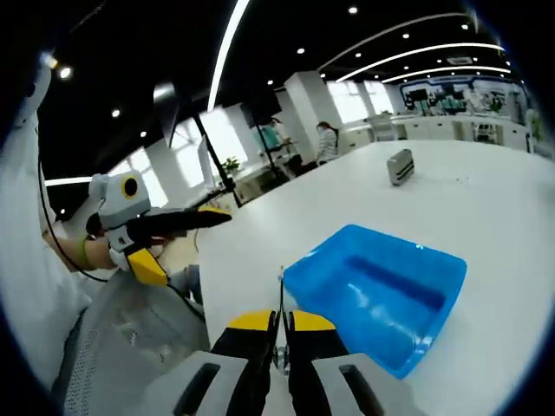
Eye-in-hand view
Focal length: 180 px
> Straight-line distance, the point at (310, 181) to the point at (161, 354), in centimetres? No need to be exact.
70 cm.
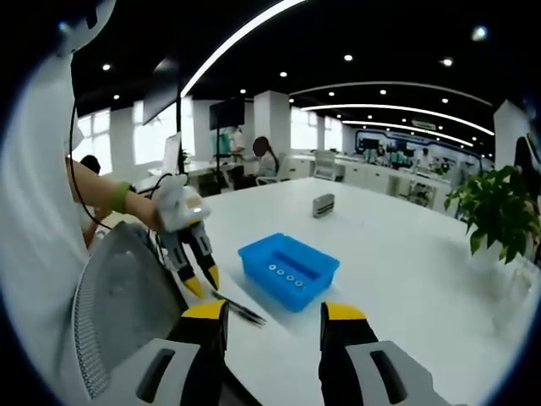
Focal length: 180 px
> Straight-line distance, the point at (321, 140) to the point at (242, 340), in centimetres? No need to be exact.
640 cm.
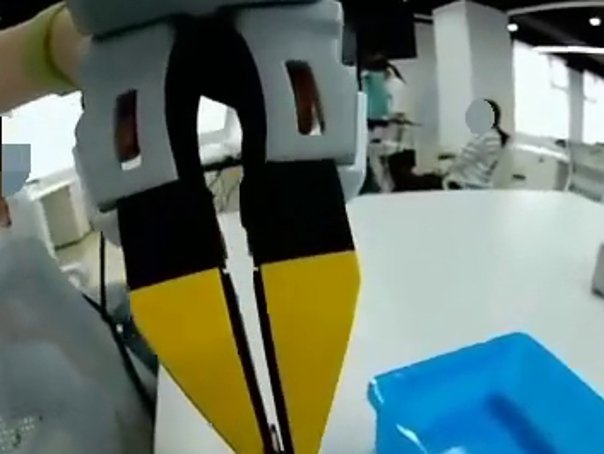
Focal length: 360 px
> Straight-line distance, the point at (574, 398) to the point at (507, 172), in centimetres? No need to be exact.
385 cm.
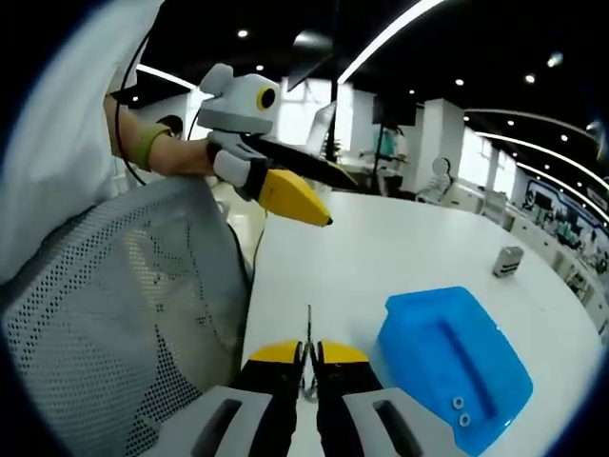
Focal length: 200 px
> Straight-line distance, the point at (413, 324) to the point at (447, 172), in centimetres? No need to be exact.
228 cm.
